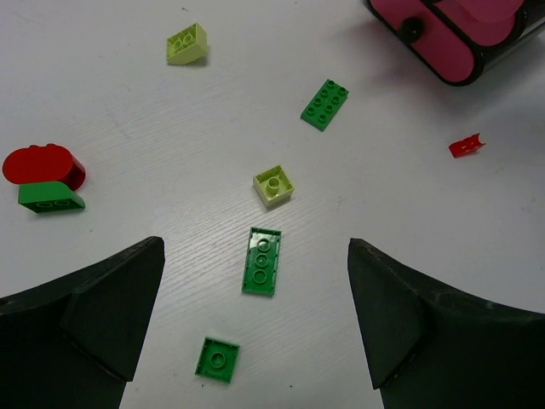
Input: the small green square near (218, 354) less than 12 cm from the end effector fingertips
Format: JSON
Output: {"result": false}
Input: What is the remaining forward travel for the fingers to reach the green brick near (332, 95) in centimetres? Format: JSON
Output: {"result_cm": 28.0}
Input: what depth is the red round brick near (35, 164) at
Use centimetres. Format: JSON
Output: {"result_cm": 31.8}
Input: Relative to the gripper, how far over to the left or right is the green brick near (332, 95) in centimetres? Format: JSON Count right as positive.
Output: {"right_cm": 8.4}
